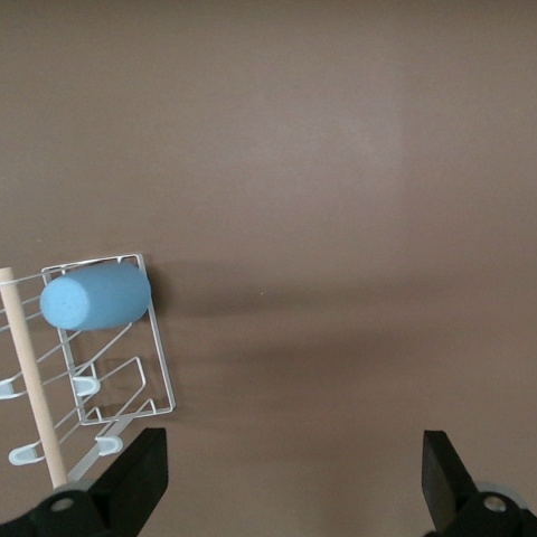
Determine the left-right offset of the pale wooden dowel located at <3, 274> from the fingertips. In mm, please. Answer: Should be 290 mm to the left.
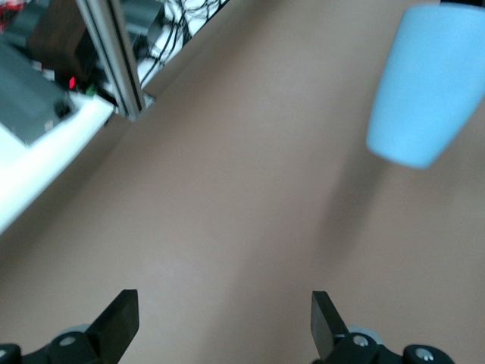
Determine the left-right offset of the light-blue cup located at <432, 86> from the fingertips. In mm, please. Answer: Should be 157 mm to the right.
